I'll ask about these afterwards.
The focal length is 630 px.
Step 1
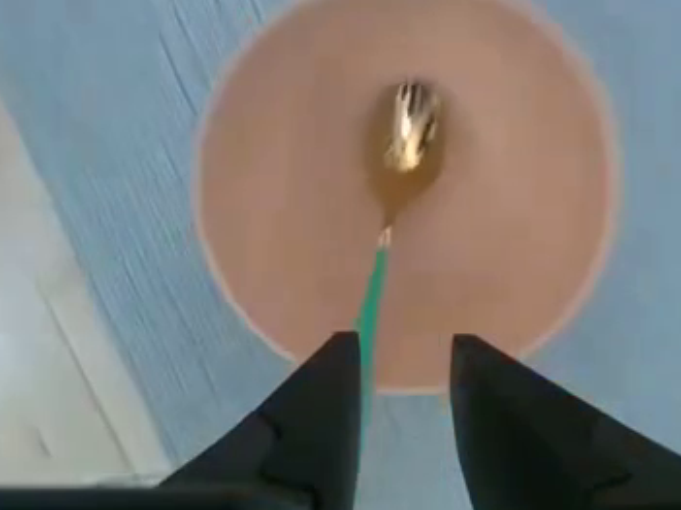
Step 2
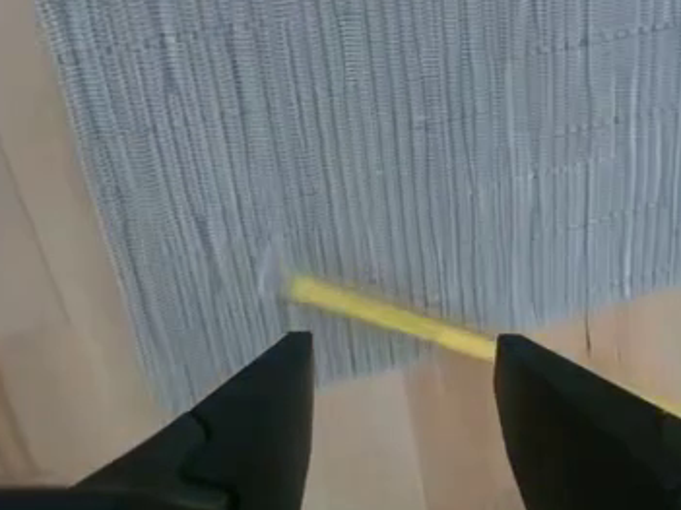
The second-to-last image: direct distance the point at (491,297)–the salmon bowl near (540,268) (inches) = 1.0
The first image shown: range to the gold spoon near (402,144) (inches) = 11.8
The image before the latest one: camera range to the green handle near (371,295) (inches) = 12.3
